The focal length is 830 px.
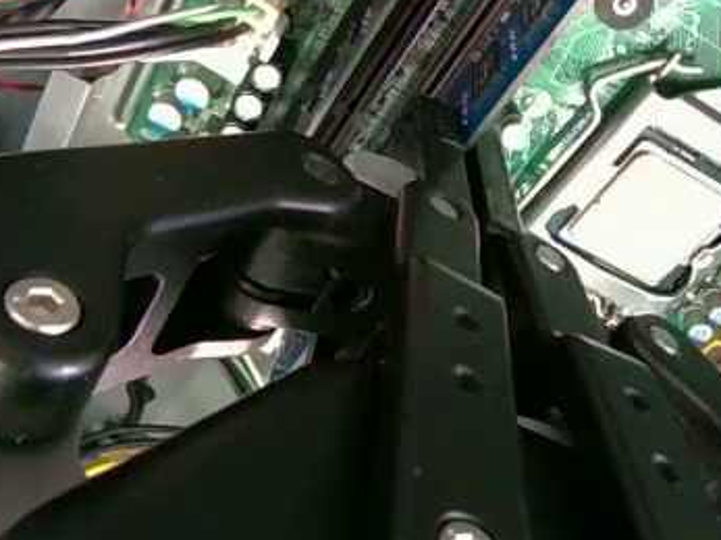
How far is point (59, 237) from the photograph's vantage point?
0.083 metres

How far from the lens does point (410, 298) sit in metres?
0.097

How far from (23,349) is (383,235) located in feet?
0.201

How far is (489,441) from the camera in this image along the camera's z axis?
0.264 ft

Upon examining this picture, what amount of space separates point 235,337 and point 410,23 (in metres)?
0.084

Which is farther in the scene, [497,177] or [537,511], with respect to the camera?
[497,177]

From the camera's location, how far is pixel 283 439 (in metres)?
0.080

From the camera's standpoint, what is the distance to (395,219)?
124 millimetres

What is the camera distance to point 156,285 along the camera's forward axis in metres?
0.101

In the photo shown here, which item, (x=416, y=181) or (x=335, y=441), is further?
(x=416, y=181)

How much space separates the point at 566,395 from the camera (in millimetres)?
101

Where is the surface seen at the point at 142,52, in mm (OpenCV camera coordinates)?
(-38, -38, 141)

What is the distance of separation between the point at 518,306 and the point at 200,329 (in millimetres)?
46

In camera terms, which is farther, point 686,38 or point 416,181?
point 686,38

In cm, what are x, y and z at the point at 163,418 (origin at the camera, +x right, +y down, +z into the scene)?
(-6.7, 5.0, 28.7)

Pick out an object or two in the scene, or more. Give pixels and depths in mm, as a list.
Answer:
- processor [655,204]: 192 mm

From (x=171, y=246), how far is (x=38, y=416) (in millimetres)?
28

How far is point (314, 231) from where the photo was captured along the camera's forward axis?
114 mm
